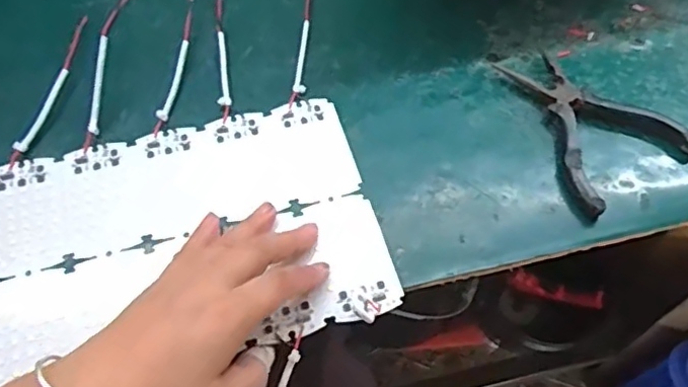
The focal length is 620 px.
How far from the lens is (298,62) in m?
0.50

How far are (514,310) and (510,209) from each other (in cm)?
65.5

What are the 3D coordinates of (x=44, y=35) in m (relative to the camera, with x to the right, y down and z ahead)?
(-0.246, -0.128, 0.534)

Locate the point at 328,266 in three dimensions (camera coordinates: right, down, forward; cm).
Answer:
(-0.9, 4.8, 39.8)

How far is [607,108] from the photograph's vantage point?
0.47 m

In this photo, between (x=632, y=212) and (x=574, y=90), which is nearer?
(x=632, y=212)

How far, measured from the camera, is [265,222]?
0.41 metres

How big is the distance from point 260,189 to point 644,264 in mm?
708

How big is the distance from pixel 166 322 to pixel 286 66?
247 mm

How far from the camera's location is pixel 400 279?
0.40 meters

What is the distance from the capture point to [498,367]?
97.8cm

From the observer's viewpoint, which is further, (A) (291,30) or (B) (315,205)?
(A) (291,30)

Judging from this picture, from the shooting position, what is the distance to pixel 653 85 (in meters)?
0.49

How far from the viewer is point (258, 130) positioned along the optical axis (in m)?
0.47

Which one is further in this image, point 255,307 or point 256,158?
point 256,158

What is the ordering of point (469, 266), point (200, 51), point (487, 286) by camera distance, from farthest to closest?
point (487, 286), point (200, 51), point (469, 266)

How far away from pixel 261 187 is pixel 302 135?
0.180ft

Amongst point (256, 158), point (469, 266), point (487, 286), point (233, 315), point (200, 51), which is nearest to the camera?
point (233, 315)

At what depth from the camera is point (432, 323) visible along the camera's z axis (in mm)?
1068

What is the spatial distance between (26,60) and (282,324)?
0.31 m

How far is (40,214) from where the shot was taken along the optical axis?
0.43 m

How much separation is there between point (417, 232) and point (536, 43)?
0.20 m

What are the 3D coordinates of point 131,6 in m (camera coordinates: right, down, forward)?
(-0.173, -0.151, 0.528)
